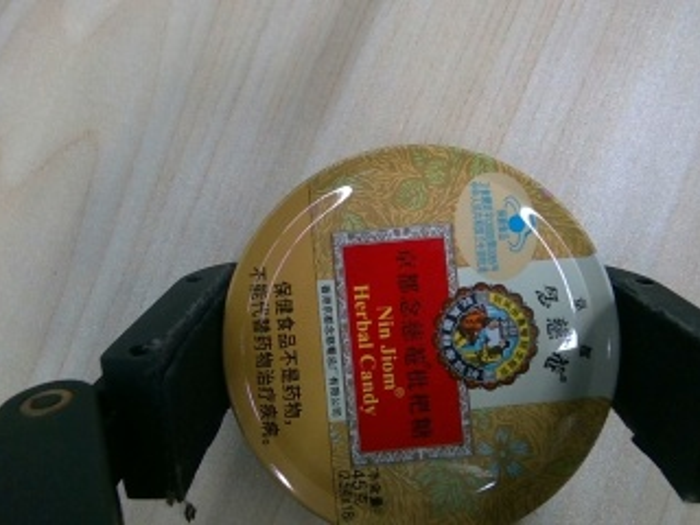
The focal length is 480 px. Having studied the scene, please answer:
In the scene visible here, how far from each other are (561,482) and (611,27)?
0.332ft

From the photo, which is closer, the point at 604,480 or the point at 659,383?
the point at 659,383

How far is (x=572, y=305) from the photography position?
0.071 metres

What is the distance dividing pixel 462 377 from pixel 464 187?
29 millimetres

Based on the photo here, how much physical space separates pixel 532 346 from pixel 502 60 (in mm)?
72

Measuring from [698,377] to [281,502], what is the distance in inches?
3.36

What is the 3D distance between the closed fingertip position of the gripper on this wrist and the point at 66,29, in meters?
0.103

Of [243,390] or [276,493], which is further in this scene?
[276,493]

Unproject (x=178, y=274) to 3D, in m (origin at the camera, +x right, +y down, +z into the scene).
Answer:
(-0.039, 0.003, 0.110)

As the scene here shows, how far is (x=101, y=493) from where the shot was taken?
0.161ft

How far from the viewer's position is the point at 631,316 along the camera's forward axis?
78 mm

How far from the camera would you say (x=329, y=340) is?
0.080 m

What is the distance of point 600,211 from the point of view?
0.107 meters

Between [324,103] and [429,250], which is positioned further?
[324,103]

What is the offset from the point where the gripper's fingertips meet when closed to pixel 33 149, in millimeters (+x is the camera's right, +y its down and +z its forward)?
(-88, -34, 0)

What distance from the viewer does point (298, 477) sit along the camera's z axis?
0.076 m

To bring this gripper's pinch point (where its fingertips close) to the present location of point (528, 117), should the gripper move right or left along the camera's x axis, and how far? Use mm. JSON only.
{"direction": "right", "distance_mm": 27}

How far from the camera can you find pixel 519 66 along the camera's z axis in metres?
0.109

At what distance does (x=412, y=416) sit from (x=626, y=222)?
0.069 m

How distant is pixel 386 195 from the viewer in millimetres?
73

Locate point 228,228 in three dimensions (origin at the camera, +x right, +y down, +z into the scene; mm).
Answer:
(-28, -8, 110)

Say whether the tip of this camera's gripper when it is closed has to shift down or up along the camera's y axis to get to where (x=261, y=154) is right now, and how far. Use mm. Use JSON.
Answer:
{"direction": "up", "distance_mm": 33}

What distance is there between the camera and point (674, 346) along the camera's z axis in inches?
2.72

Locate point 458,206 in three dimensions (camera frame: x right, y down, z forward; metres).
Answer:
(0.017, -0.009, 0.072)

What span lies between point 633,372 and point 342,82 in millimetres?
85
